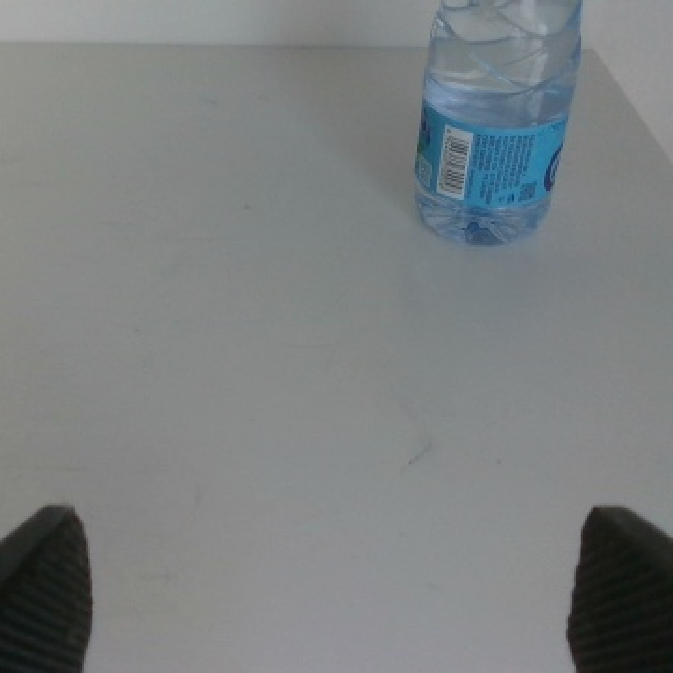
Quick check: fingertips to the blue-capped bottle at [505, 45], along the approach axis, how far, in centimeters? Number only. 25.9
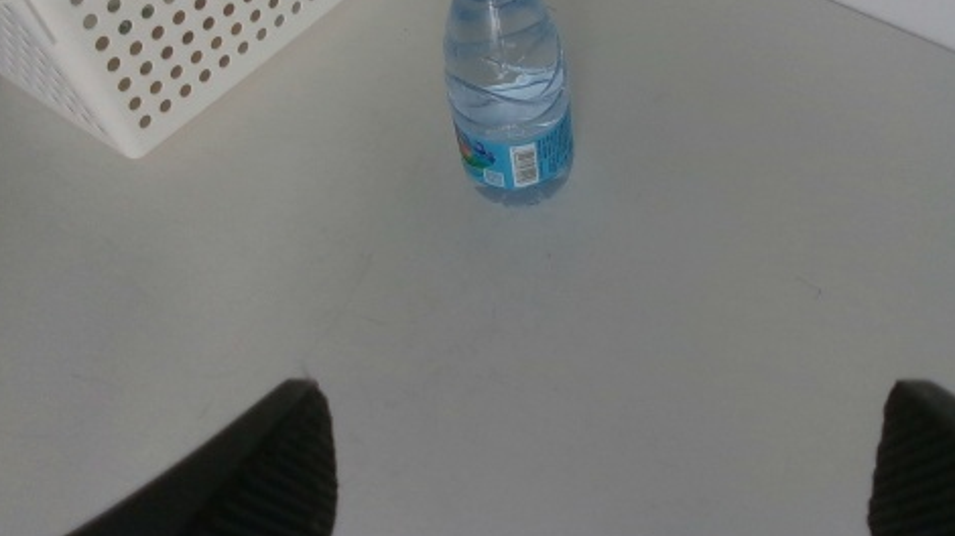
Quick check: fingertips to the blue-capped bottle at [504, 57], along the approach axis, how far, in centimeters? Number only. 33.4
